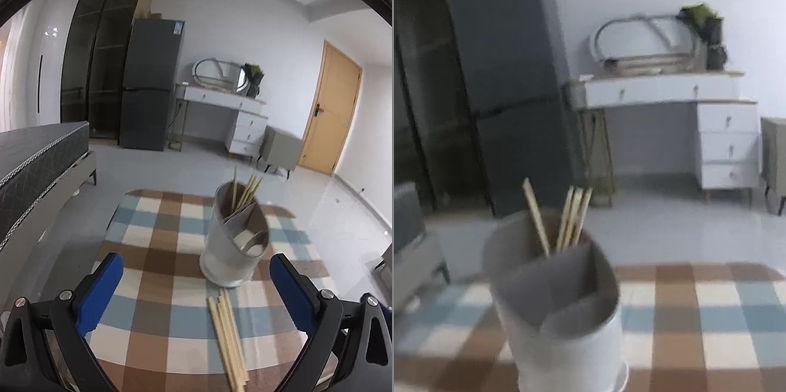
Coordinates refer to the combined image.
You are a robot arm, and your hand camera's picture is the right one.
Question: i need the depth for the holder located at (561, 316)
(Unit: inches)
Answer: It's roughly 12 in from the lens.

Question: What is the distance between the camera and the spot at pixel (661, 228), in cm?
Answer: 174 cm, roughly.

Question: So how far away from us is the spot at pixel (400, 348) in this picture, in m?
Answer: I'd estimate 0.44 m.

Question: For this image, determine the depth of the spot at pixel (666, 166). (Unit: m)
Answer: The spot at pixel (666, 166) sits about 2.44 m away.

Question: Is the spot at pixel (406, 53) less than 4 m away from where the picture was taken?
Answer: yep

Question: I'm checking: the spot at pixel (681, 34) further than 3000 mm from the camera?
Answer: nope

